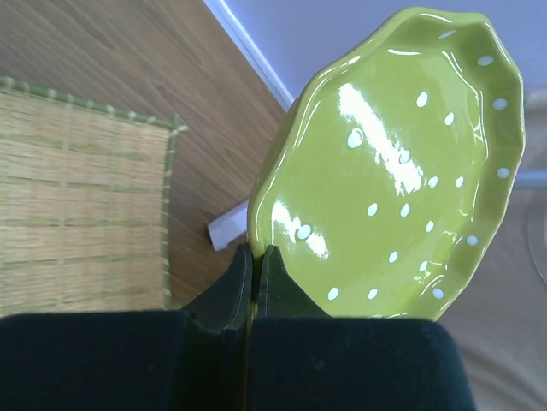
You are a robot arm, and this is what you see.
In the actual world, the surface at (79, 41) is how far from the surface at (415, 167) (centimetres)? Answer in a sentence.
The surface at (79, 41) and the surface at (415, 167) sit about 31.9 cm from each other.
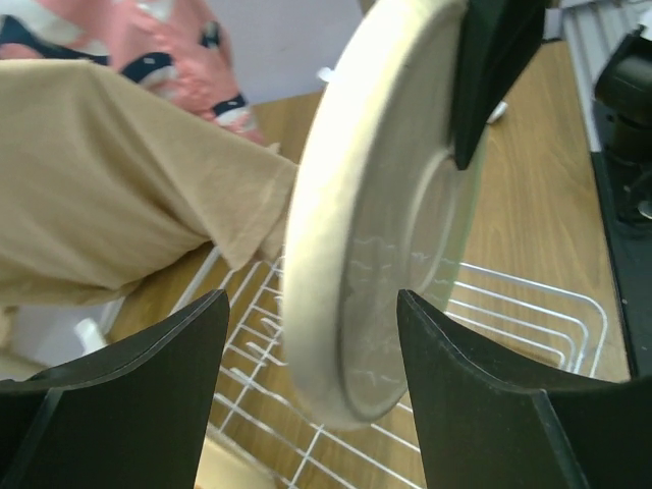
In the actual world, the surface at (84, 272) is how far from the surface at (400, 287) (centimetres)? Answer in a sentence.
The surface at (84, 272) and the surface at (400, 287) sit about 49.9 cm from each other.
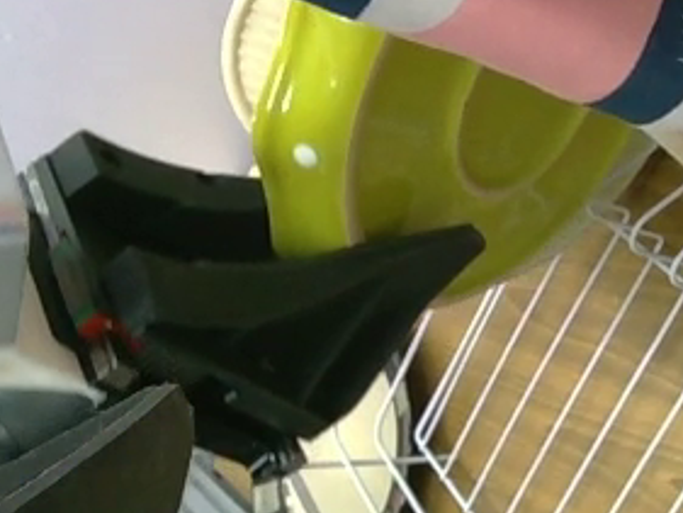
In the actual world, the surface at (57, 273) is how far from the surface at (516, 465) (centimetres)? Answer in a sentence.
The surface at (57, 273) and the surface at (516, 465) sit about 36.2 cm from each other.
